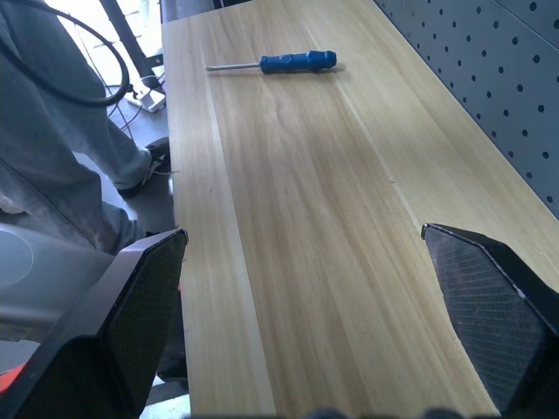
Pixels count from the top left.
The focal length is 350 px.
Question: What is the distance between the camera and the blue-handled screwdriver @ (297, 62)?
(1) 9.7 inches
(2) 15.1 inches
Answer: (2)

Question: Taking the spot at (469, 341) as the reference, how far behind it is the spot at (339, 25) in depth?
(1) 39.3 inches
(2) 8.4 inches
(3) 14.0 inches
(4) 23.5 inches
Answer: (3)

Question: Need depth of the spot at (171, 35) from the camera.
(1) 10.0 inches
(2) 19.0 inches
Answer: (2)

